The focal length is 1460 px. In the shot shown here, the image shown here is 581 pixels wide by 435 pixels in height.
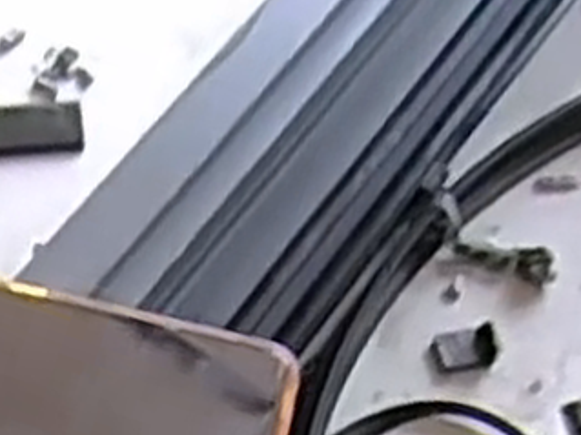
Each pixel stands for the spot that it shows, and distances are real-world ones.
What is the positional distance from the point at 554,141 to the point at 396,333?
162 millimetres

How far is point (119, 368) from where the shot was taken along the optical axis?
0.45 m

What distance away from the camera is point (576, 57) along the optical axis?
912 millimetres

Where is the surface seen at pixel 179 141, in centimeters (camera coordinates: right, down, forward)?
(-4.0, -2.7, 52.6)

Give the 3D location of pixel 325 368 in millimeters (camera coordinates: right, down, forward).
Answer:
(17, 75, 730)

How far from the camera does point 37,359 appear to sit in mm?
449

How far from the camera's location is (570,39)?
0.92 m

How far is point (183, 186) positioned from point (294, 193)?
3.33 inches

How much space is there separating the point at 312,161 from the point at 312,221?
0.082ft

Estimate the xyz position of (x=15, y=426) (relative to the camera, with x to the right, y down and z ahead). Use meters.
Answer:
(-0.083, 0.064, 0.437)

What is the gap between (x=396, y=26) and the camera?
627mm

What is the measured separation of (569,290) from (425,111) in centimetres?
16.8

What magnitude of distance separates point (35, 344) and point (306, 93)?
169mm

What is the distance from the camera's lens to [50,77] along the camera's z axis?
84.7 centimetres

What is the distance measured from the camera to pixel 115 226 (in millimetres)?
504

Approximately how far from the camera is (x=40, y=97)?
32.99 inches

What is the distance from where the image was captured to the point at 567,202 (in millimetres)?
845
